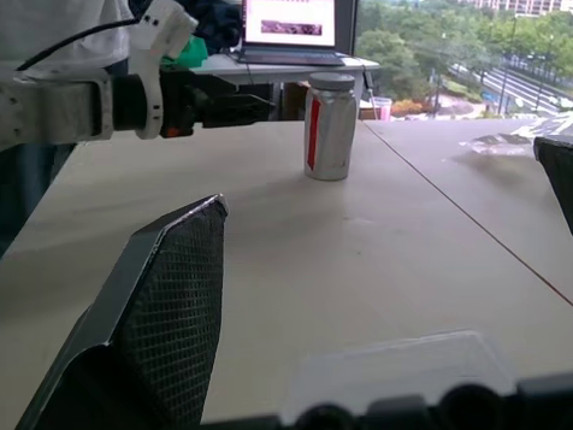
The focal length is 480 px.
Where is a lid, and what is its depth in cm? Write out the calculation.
Pixel: (328, 81)
Edge pixels: (309, 79), (354, 83)
Size in the image = √((354 − 309)² + (83 − 79)²) = 45 px
Physical size ≈ 4.7 cm
Distance from the camera = focal length × physical size / size in the image = 480 × 4.7 / 45 = 50.1 cm
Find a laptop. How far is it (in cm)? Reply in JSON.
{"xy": [288, 27], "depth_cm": 169.8}
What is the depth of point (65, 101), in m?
0.35
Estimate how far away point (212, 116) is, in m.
0.43
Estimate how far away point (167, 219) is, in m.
0.08
